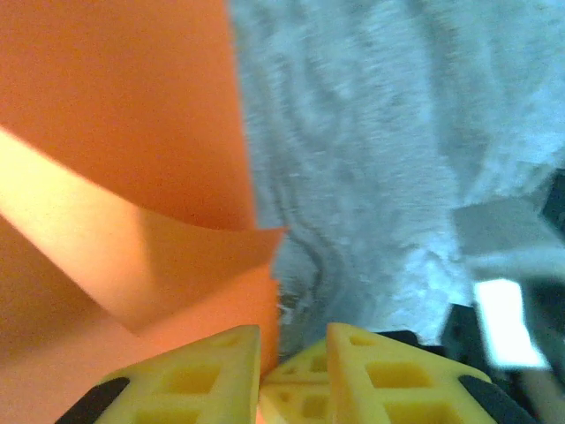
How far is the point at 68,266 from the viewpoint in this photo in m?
0.08

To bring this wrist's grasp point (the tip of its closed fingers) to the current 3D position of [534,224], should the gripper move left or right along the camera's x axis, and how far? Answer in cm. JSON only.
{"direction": "right", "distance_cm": 7.1}

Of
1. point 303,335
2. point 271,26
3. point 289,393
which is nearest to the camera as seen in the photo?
point 271,26

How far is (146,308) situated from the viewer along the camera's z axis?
0.09 meters

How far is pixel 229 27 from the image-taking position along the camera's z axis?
9.1cm

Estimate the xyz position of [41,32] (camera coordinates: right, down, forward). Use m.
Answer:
(-0.047, -0.035, 0.066)

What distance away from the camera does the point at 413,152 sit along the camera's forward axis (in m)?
0.17

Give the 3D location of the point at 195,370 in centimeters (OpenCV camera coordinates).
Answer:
(-1.9, 3.2, 7.1)

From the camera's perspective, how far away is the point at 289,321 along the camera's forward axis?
0.15 m

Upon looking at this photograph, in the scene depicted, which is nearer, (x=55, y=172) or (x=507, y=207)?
(x=55, y=172)

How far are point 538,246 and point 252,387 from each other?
0.08 meters

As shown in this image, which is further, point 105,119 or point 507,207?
point 507,207

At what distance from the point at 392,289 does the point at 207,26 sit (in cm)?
17.7

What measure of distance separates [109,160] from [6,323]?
0.144ft

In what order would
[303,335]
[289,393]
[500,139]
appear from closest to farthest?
[289,393], [303,335], [500,139]

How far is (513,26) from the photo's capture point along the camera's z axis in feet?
0.67

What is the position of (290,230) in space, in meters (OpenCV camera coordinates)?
(0.002, 0.007, 0.133)

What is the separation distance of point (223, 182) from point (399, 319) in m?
0.18

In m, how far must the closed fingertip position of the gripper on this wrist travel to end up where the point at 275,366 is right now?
0.07

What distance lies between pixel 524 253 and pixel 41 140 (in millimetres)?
116

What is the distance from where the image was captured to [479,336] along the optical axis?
0.460ft

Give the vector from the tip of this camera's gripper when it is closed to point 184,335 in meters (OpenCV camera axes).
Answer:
(-0.033, 0.002, 0.012)

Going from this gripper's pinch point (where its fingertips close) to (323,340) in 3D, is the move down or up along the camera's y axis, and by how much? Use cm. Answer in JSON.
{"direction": "down", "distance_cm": 2.8}

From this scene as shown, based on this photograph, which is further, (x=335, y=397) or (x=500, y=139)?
(x=500, y=139)

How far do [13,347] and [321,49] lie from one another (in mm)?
120

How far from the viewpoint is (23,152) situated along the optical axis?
6.6cm

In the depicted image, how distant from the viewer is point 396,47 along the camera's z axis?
14.0cm
